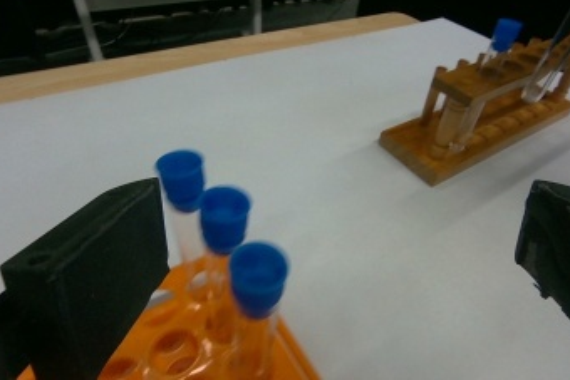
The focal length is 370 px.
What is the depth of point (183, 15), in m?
2.105
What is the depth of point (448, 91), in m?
0.261
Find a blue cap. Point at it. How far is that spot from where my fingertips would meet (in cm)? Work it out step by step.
Where the fingertips would meet: at (337, 204), depth ≈ 11.4 cm
Blue cap: at (259, 260), depth ≈ 10.0 cm
Forward = object depth - fingertip depth = 10.0 - 11.4 = -1.4 cm
Right of the fingertips ≈ -2.3 cm
Down from the fingertips ≈ 1.5 cm
Total distance = sqrt(forward^2 + right^2 + down^2) = sqrt((-1.4)^2 + (-2.3)^2 + 1.5^2) = 3.1 cm
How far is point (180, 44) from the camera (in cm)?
186.2
